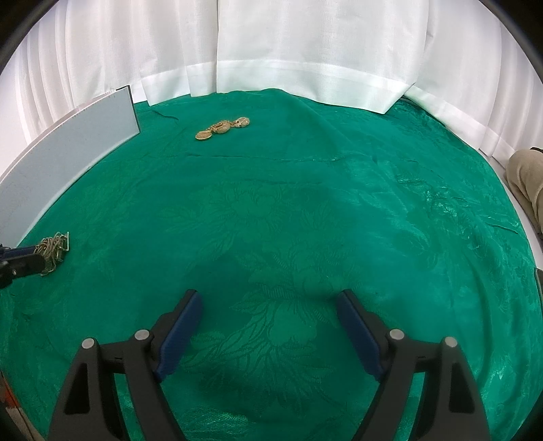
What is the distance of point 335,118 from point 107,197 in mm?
357

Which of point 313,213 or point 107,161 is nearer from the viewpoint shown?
point 313,213

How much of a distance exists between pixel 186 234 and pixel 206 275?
0.132 ft

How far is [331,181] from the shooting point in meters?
0.18

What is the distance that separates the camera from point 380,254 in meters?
0.14

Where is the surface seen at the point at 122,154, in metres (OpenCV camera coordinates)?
(-0.226, -0.124, 0.250)

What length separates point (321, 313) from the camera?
112 mm

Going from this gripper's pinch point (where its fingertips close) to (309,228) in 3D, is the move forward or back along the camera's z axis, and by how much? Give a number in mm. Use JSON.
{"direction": "forward", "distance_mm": 22}

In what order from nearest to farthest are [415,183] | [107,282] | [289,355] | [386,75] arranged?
[289,355]
[107,282]
[415,183]
[386,75]

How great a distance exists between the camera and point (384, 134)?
0.919ft

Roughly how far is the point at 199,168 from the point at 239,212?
0.09 meters

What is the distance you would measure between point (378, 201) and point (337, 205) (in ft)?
0.14

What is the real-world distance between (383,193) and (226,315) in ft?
0.56

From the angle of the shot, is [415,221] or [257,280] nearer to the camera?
[257,280]

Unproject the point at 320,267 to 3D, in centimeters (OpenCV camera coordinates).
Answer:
(3.3, 2.1, 13.1)

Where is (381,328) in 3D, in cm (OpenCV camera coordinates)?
(4.8, 4.0, 7.4)

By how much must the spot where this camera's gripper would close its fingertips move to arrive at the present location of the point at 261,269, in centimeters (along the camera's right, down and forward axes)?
(-0.5, -1.5, 0.2)

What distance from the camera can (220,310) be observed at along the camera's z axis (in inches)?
4.46

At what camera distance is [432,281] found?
0.387 feet

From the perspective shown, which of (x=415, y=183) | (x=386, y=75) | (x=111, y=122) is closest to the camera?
(x=415, y=183)

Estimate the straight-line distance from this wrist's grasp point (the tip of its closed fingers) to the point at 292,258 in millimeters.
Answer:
26

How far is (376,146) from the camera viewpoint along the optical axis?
0.24 metres

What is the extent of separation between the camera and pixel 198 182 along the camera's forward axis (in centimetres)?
19.0

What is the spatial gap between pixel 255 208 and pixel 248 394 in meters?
0.13

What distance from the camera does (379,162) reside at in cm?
20.7

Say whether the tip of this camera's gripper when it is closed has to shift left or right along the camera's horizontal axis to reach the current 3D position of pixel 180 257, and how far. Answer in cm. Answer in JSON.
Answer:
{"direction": "left", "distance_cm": 6.2}

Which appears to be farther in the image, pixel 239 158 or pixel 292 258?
pixel 239 158
